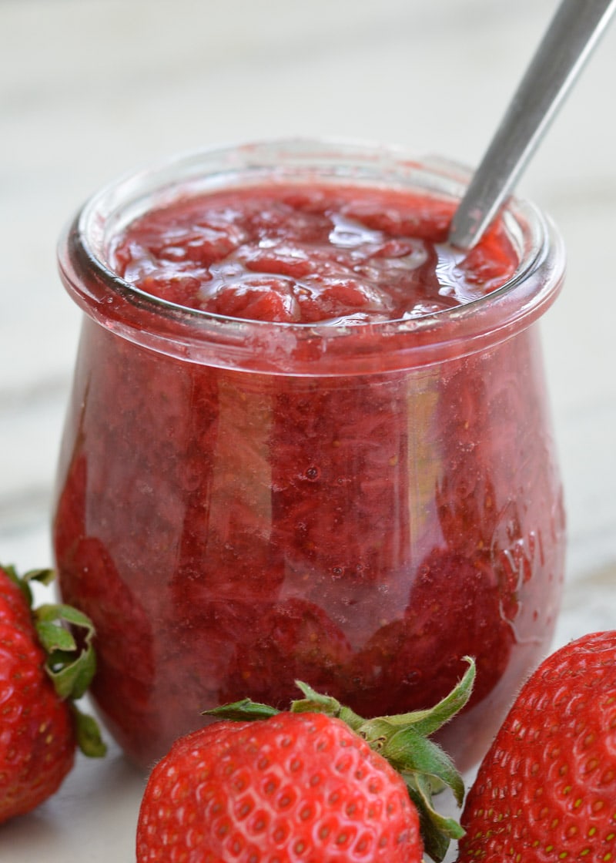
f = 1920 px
Teleop here, how wide is the strawberry leaf near (66, 648) so I can set the jaws? Answer in cm. Reply in plain English. 0.7 centimetres or so.
For my lab report, what is the width of the clear glass jar near (308, 481)? Answer in cm. Reply in plain English. I'd put it at 7.9 centimetres.
What distance is the strawberry leaf near (66, 648) from the camera at? Answer in cm. Reply in plain English. I'd estimate 26.7 centimetres.
What's the spatial distance between the strawberry leaf near (66, 648) and the clear glass jar near (308, 481)? Answer in cm. Reply in plain English. About 4.5 centimetres, straight-line.
